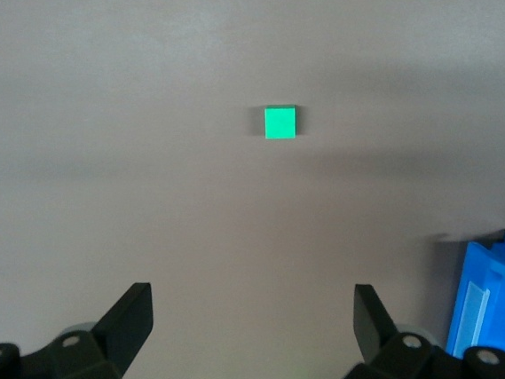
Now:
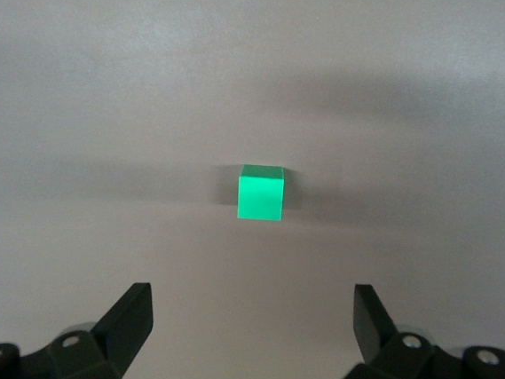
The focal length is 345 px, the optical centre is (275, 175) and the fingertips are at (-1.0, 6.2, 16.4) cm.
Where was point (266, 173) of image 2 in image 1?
[284, 106]
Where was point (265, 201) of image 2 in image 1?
[284, 124]
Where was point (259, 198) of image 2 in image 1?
[280, 122]
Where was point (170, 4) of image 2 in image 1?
out of view
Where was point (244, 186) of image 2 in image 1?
[269, 114]
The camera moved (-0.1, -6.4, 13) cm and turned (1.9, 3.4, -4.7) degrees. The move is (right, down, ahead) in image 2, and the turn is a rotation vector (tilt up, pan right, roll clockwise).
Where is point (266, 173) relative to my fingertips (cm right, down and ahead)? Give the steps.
In image 1: (284, 106)
Lens distortion: small
Corrected for the turn = (284, 106) rotated by (-1.9, -3.4, 4.7) degrees = (269, 118)
Disparity in y = 118 − 173 = -55 px
Pixels from centre = 118 − 175 = -57 px
Depth = (focal length × move down − pixels from centre × move ahead) / disparity = (345 × (-6.4) − (-57) × 13) / (-55) = (-2208 − (-741)) / (-55) = -1467 / (-55) = 26.7 cm
Right of the camera = (x − centre x) × depth / focal length = (266 − 275) × 26.7 / 345 = -0.7 cm
Down from the camera = (y − centre y) × depth / focal length = (173 − 175) × 26.7 / 345 = -0.2 cm
Offset = (right, down, depth) − fingertips = (-0.7, -0.2, 26.7) − (-1.0, 6.2, 16.4) = (0.3, -6.4, 10.3) cm
Would closing now pinch that exact spot? no
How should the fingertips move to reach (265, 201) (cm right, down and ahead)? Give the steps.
In image 1: (284, 124)
Lens distortion: small
Corrected for the turn = (284, 124) rotated by (-1.9, -3.4, 4.7) degrees = (267, 136)
Disparity in y = 136 − 201 = -65 px
Pixels from centre = 136 − 175 = -39 px
Depth = (focal length × move down − pixels from centre × move ahead) / disparity = (345 × (-6.4) − (-39) × 13) / (-65) = (-2208 − (-507)) / (-65) = -1701 / (-65) = 26.2 cm
Right of the camera = (x − centre x) × depth / focal length = (265 − 275) × 26.2 / 345 = -0.8 cm
Down from the camera = (y − centre y) × depth / focal length = (201 − 175) × 26.2 / 345 = 2.0 cm
Offset = (right, down, depth) − fingertips = (-0.8, 2.0, 26.2) − (-1.0, 6.2, 16.4) = (0.2, -4.2, 9.8) cm
Would closing now pinch that exact spot? no
